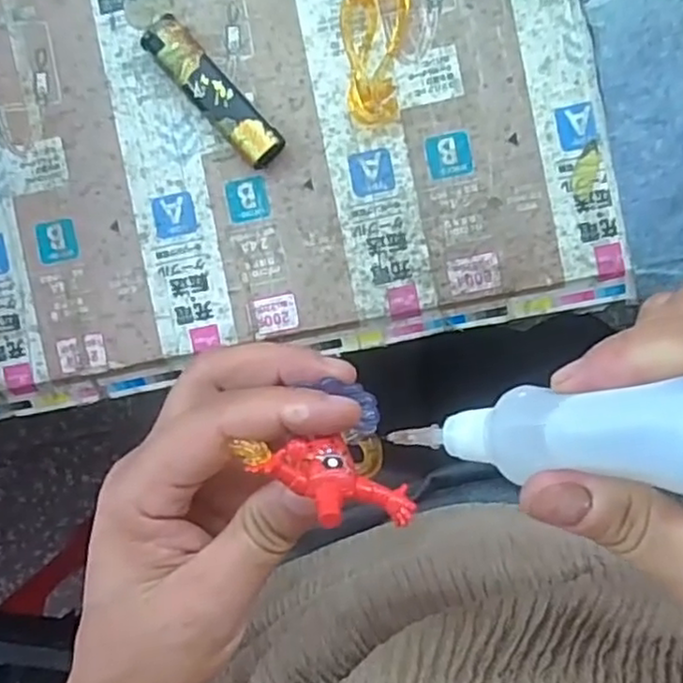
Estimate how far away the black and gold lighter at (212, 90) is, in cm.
32.0
